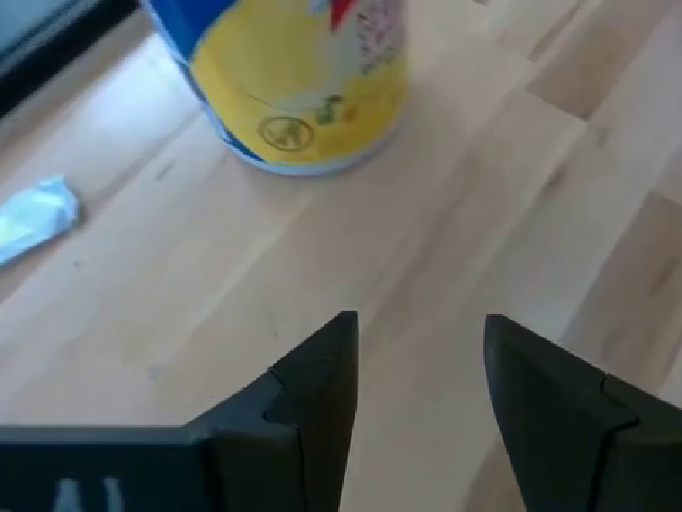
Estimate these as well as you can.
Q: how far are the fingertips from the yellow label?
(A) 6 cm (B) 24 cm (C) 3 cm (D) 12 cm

(D)

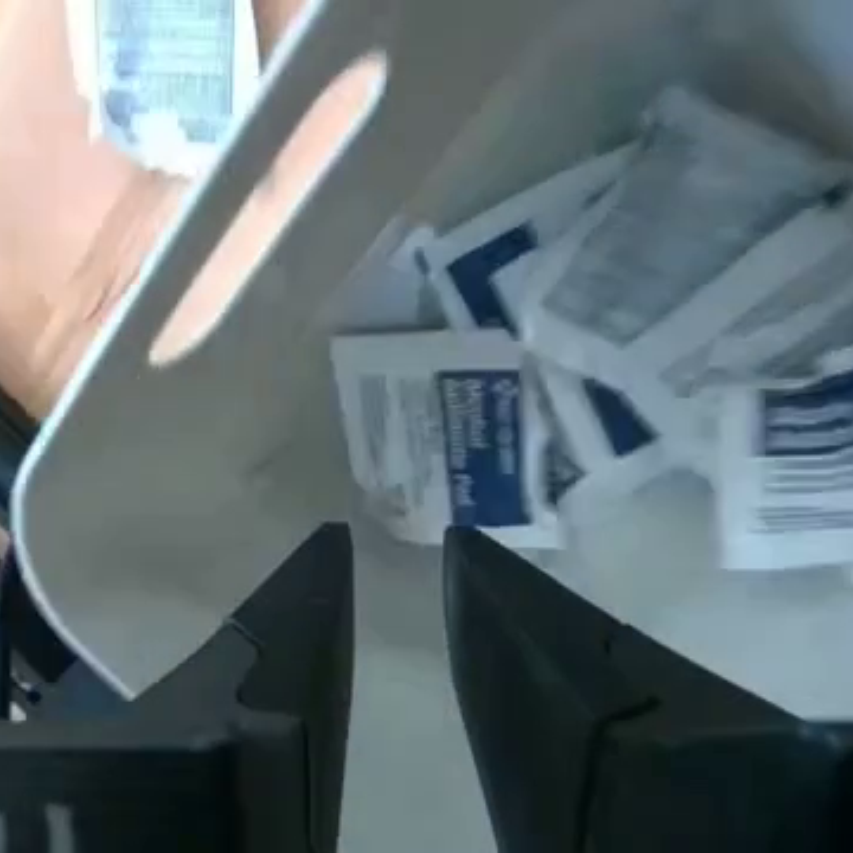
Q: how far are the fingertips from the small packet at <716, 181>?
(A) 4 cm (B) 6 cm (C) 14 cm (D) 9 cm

(D)

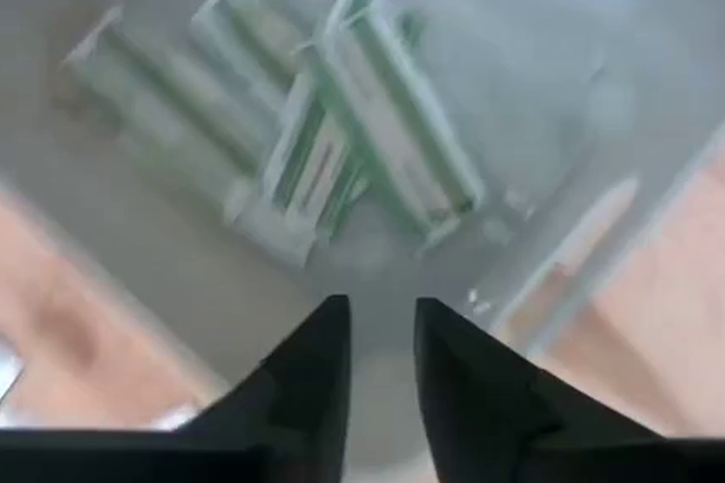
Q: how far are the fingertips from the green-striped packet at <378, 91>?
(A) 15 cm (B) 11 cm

(B)

